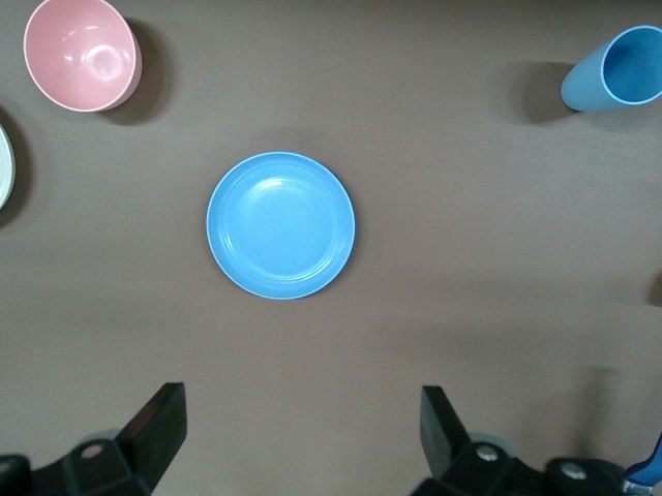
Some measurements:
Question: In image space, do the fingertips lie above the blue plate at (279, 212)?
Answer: No.

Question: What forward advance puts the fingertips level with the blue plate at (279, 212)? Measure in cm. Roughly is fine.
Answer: About 40 centimeters.

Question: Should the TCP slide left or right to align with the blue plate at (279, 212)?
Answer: Left.

